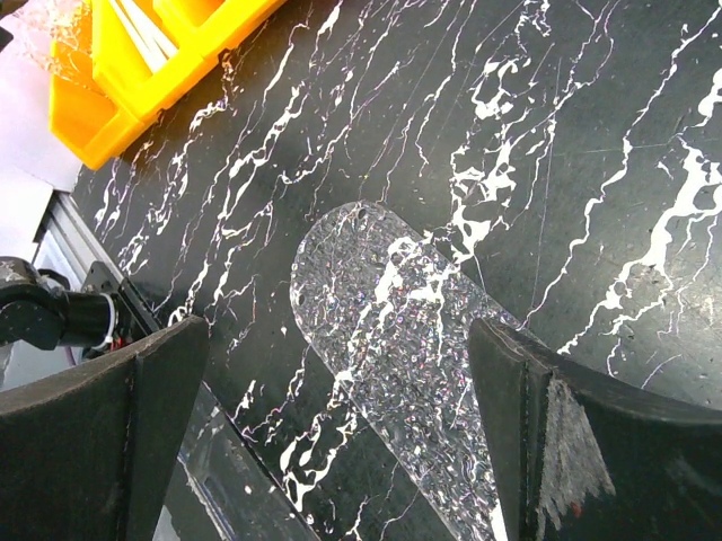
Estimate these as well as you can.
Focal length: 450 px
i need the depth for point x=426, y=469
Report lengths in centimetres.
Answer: 27.4
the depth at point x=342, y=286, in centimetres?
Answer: 33.5
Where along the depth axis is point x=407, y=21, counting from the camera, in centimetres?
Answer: 34.1
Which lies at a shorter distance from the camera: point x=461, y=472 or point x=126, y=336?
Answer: point x=461, y=472
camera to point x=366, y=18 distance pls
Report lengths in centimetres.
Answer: 36.7
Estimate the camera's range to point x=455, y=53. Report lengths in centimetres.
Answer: 31.2
